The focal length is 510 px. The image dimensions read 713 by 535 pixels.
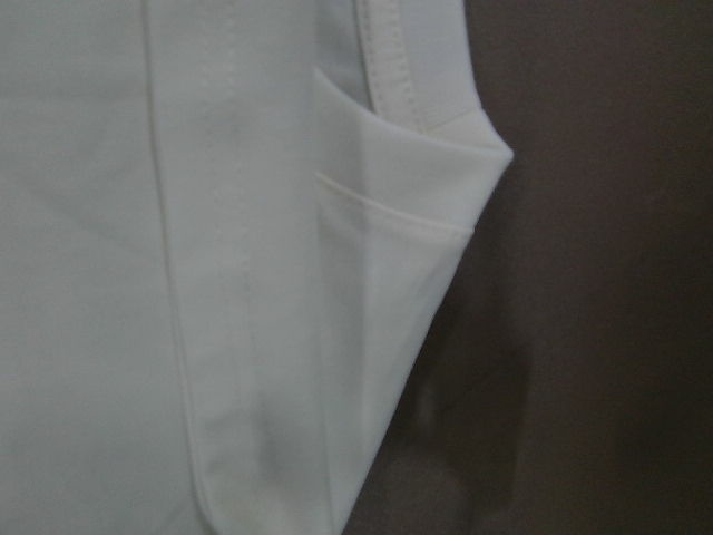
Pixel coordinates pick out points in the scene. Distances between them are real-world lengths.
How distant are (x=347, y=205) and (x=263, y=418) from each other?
60 mm

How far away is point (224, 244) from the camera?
128mm

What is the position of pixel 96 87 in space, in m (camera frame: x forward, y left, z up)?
(0.118, 0.060, 0.041)

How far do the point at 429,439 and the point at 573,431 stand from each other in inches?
1.84

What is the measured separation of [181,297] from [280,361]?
0.098 feet

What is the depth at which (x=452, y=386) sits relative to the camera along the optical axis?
5.88 inches

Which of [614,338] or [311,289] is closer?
[311,289]

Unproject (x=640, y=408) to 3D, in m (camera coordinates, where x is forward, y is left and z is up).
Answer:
(0.163, -0.089, -0.045)

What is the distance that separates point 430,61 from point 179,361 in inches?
3.89

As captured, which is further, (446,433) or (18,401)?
(446,433)

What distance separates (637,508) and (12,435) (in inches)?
7.35

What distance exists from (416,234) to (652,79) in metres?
0.083

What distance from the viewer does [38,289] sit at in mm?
123

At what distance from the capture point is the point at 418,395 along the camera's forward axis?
148mm

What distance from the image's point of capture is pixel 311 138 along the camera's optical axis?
0.127m

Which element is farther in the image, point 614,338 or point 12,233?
point 614,338

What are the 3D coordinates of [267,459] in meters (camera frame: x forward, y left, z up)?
(0.138, 0.024, -0.052)

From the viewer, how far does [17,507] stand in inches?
5.08

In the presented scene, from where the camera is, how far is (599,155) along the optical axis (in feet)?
0.481

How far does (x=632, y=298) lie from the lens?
156mm

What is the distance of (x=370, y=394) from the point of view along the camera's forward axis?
0.140 meters
